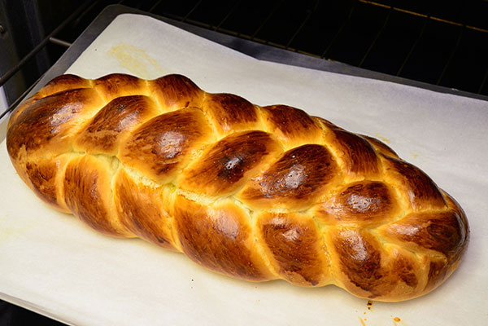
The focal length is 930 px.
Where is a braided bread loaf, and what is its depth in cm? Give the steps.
Position in the image: (237, 185)
Edge pixels: (10, 123), (462, 247)
Apparent size = √((462 - 10)² + (247 - 123)²) = 469 px
Physical size ≈ 36.0 cm
Distance from the camera = focal length × physical size / apparent size = 930 × 36.0 / 469 = 71.4 cm
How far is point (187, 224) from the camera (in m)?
0.715
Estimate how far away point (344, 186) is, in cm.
69.8
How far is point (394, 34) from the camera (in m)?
1.000
